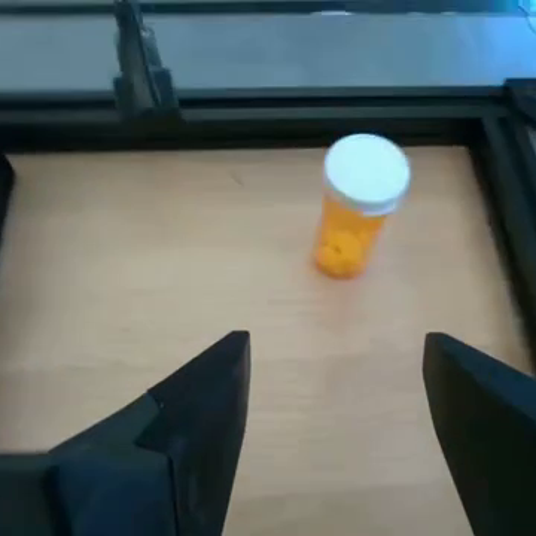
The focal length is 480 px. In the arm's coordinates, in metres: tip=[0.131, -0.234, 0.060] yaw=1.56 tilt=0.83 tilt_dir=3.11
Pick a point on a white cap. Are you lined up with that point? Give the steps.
White cap: pixel (367, 168)
Spot straight below the gripper: (319, 410)
Error right in the picture ≈ 0.011 m
Error up in the picture ≈ 0.062 m
Picture right, in the arm's axes = (cos(yaw), sin(yaw)) = (cos(1.56), sin(1.56)) = (0.011, 1.000)
Picture up, in the arm's axes = (-sin(yaw), cos(yaw)) = (-1.000, 0.011)
Move = error right · picture right + error up · picture up = 0.011 · (0.011, 1.000) + 0.062 · (-1.000, 0.011) = (-0.062, 0.012) m
Goal = tip + move = (0.131, -0.234) + (-0.062, 0.012) = (0.069, -0.222) m
Distance to move = √((-0.062)² + 0.012²) = 0.063 m
Lined up (within 0.02 m)? 0.063 ≥ 0.02, so no
